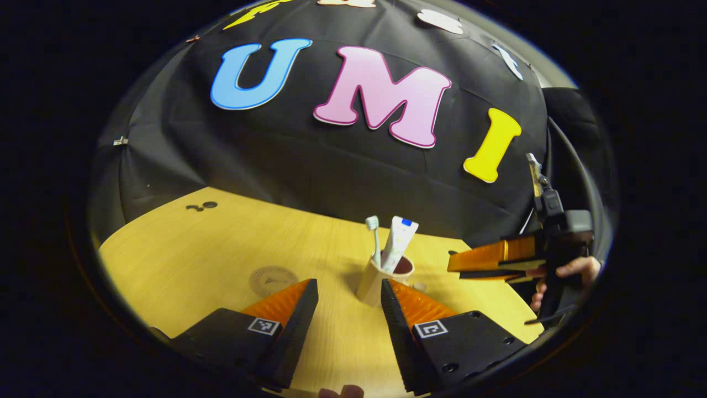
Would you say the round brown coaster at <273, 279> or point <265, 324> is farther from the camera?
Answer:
That would be the round brown coaster at <273, 279>.
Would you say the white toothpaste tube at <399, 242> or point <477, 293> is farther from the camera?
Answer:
That would be point <477, 293>.
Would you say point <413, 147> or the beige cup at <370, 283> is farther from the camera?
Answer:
That would be point <413, 147>.
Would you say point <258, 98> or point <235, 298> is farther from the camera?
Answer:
That would be point <258, 98>.
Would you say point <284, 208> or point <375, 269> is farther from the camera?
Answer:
That would be point <284, 208>.
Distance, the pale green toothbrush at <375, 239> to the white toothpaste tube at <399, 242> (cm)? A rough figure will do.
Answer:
That's roughly 4 centimeters.
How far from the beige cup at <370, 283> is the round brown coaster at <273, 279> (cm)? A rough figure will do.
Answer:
About 18 centimeters, straight-line.
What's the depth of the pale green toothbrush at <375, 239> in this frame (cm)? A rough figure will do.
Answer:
27 centimeters, roughly.
